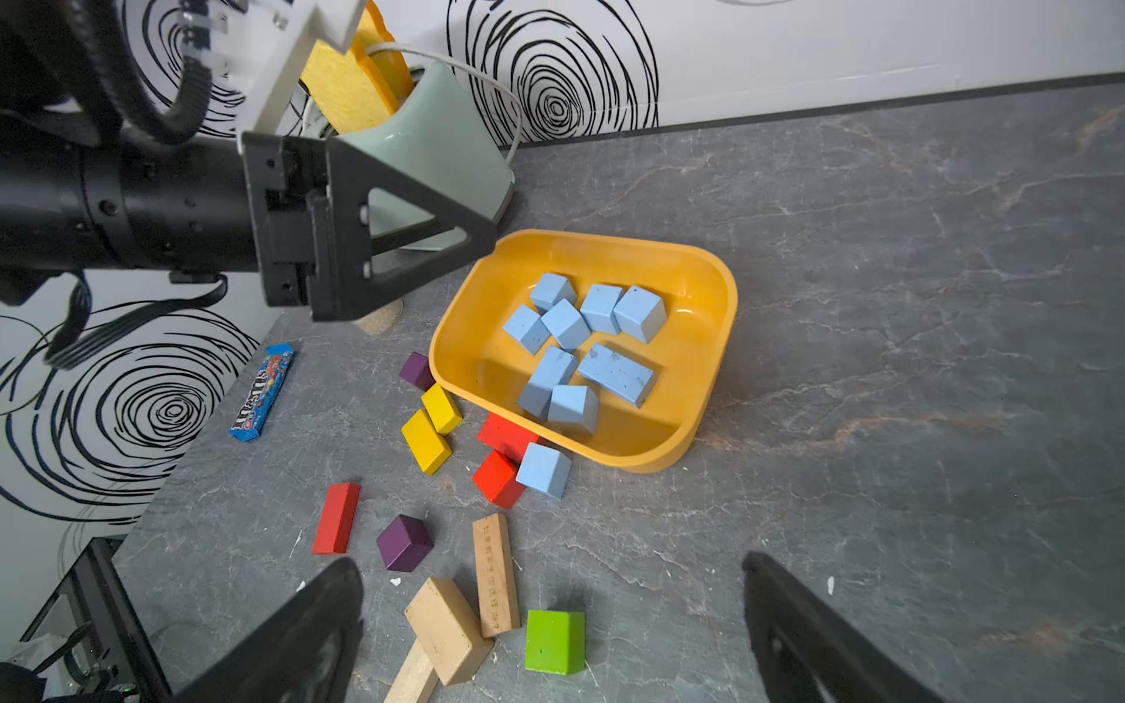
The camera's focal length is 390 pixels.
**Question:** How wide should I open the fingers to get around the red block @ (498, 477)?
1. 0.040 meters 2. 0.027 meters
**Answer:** 1.

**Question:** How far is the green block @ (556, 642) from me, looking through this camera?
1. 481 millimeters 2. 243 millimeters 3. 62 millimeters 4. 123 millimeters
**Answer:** 2.

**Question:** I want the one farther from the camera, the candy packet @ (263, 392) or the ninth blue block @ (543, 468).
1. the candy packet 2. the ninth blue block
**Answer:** 1.

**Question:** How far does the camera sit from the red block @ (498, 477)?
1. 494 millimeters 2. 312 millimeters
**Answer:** 2.

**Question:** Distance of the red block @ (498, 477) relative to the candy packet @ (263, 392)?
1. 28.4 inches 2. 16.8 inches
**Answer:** 2.

